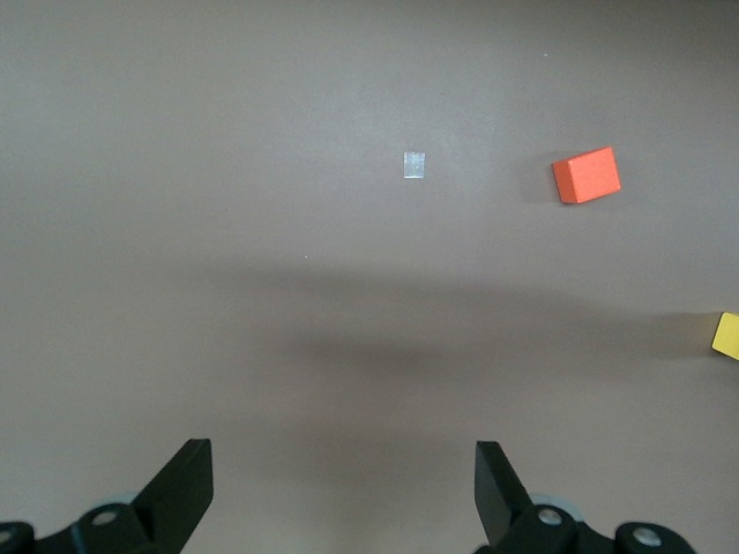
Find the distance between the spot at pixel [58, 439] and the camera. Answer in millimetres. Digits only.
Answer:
620
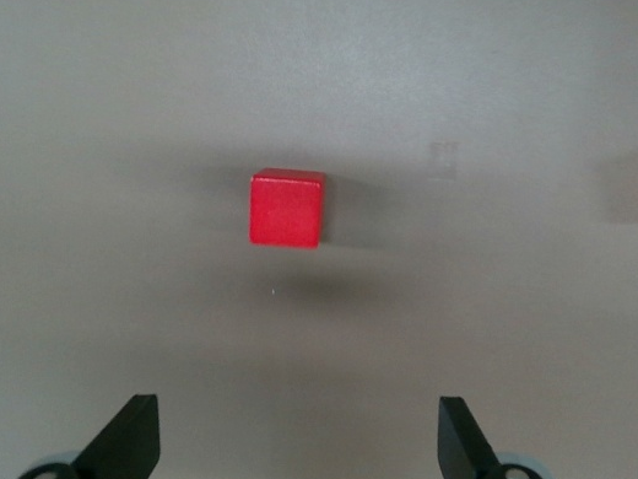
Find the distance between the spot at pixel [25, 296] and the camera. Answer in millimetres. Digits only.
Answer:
416
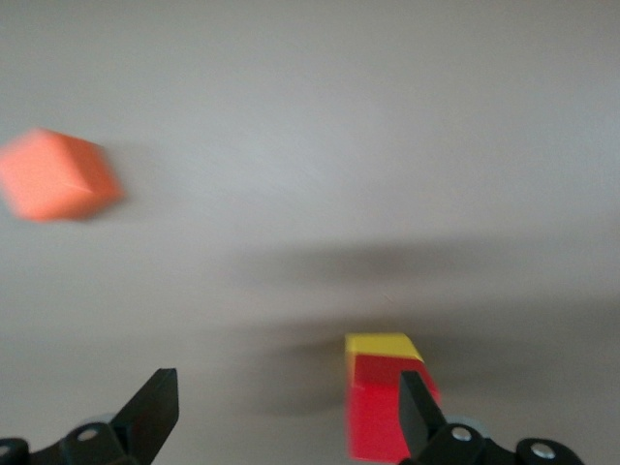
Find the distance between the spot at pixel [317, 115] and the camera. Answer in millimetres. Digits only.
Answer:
293
